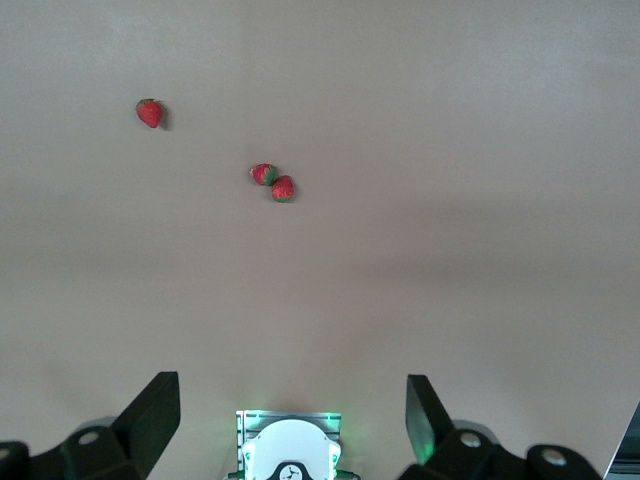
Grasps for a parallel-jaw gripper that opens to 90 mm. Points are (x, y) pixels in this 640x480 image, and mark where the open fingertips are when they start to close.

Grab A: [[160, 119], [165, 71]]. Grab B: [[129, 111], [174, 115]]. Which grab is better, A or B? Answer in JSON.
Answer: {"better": "B", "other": "finger_hits_object"}

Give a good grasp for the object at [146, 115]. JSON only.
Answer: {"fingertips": [[147, 91], [156, 134]]}

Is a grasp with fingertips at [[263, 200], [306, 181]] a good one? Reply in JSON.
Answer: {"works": true}

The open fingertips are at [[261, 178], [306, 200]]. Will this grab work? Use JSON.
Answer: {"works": false, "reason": "blocked"}

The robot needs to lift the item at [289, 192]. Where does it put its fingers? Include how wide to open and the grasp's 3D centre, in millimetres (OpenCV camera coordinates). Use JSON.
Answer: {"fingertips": [[265, 200], [301, 175]], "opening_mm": 65, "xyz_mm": [-58, -79, 570]}

